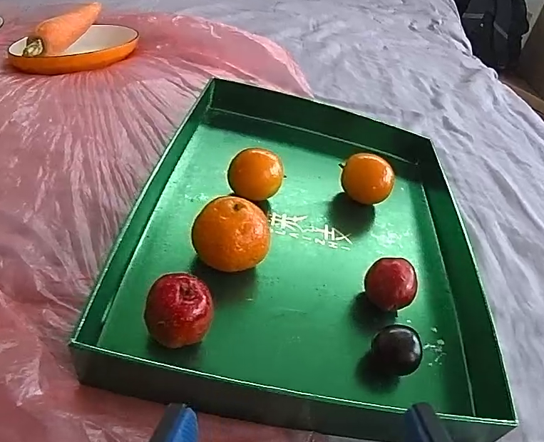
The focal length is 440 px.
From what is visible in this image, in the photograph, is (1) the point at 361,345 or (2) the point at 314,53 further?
(2) the point at 314,53

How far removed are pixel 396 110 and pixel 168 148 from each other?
12.75 inches

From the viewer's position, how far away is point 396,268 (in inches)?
9.90

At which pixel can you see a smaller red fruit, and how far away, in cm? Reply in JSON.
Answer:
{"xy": [389, 284], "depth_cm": 24.8}

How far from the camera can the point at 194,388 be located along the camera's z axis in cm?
17.6

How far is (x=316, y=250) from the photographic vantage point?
11.45 inches

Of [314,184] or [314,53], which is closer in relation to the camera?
[314,184]

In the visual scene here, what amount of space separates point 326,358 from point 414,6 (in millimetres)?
1284

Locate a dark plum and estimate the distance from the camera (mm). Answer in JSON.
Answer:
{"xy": [396, 351], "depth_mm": 218}

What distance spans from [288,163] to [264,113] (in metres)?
0.074

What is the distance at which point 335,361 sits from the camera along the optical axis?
0.740 ft

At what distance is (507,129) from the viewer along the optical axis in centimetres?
59.8

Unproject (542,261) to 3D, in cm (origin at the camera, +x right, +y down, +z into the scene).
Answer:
(23.6, 2.8, 33.3)

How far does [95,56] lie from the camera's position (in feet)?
1.491

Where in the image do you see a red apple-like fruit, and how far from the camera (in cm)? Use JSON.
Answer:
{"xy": [179, 310], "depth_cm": 19.9}

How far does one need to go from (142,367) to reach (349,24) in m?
0.867

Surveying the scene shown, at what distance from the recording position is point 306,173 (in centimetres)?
36.2

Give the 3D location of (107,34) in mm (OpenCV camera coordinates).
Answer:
(-225, -264, 539)

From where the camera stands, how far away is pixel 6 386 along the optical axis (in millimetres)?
152

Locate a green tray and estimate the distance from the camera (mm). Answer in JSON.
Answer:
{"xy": [464, 255], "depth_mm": 288}

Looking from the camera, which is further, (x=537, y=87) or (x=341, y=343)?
(x=537, y=87)
